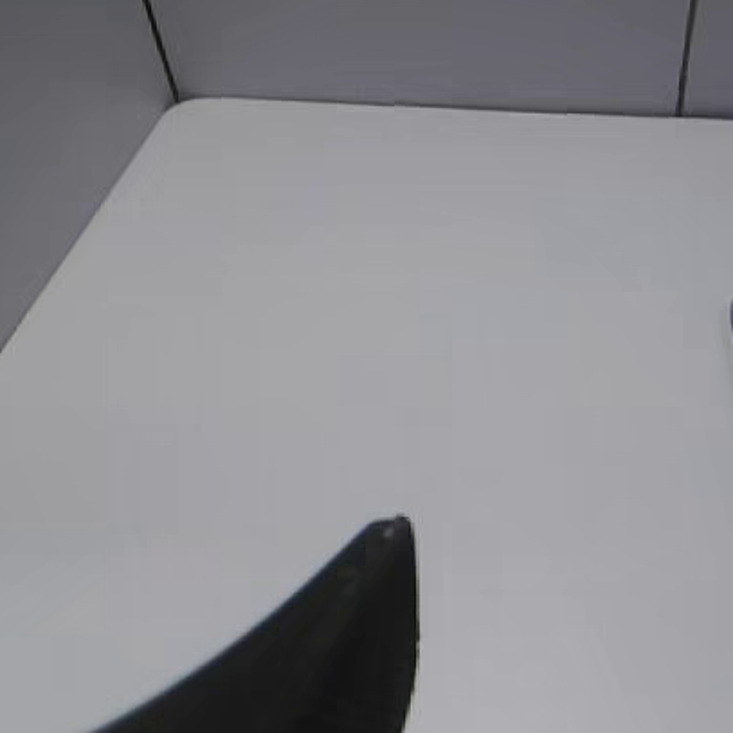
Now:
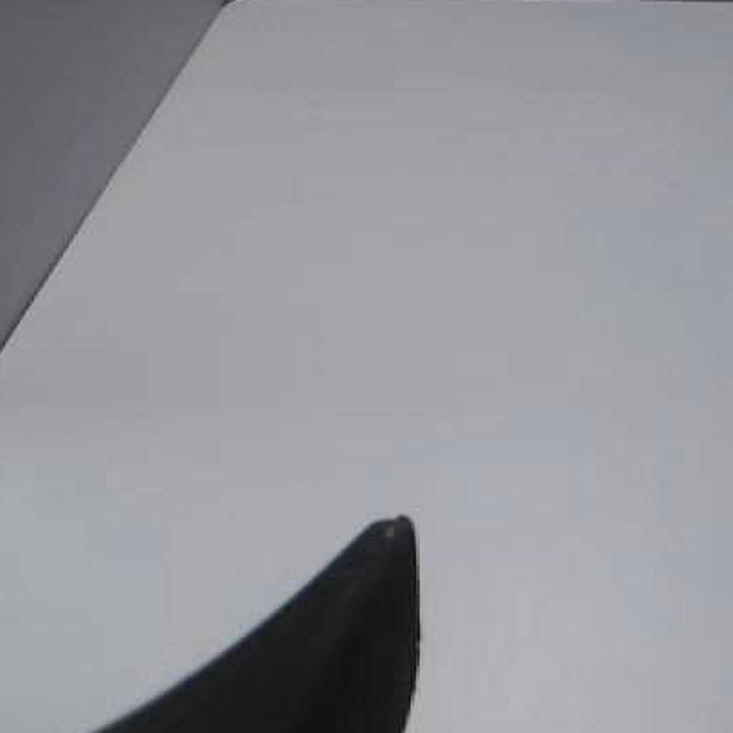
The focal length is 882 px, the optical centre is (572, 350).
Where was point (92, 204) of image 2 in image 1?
[24, 312]
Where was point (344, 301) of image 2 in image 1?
[282, 414]
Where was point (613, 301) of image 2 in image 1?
[550, 413]
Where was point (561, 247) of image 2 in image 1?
[499, 358]
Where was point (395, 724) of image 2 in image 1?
on the gripper
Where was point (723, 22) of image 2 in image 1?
[654, 137]
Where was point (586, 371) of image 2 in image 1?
[524, 486]
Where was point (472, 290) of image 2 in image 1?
[412, 402]
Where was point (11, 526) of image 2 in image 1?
out of view
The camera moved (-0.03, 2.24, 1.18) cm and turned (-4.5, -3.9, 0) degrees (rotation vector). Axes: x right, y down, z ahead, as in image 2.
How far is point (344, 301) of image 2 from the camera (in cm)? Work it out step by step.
In image 1: (282, 414)
Lens distortion: small
With the camera's turn undone = (282, 414) rotated by (4.5, 3.9, 0) degrees = (348, 344)
Shift in y = 344 - 301 = 43 px
Pixels from centre = 344 - 350 = -6 px
Depth = (focal length × move down - pixels from centre × move ahead) / shift = (882 × 2.24 - (-6) × 1.18) / 43 = (1975.68 - (-7.08)) / 43 = 1982.76 / 43 = 46.1 cm
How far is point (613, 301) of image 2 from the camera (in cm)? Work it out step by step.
In image 1: (550, 413)
Lens distortion: small
With the camera's turn undone = (550, 413) rotated by (4.5, 3.9, 0) degrees = (610, 344)
Shift in y = 344 - 301 = 43 px
Pixels from centre = 344 - 350 = -6 px
Depth = (focal length × move down - pixels from centre × move ahead) / shift = (882 × 2.24 - (-6) × 1.18) / 43 = (1975.68 - (-7.08)) / 43 = 1982.76 / 43 = 46.1 cm
